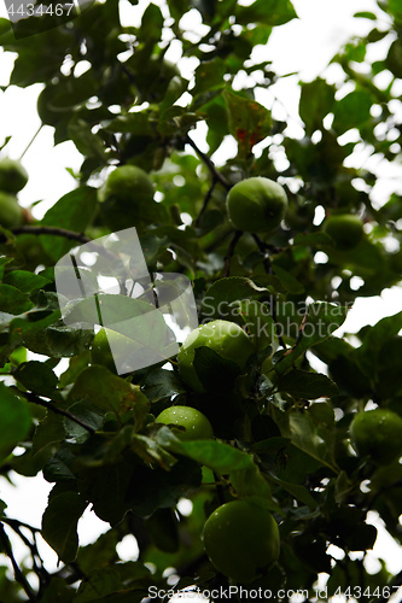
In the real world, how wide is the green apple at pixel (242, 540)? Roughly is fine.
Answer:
68 mm, roughly.
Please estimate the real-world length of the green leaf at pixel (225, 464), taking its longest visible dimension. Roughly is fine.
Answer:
About 106 mm.
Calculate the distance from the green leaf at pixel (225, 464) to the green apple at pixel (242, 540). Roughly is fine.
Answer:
That's roughly 121 mm.
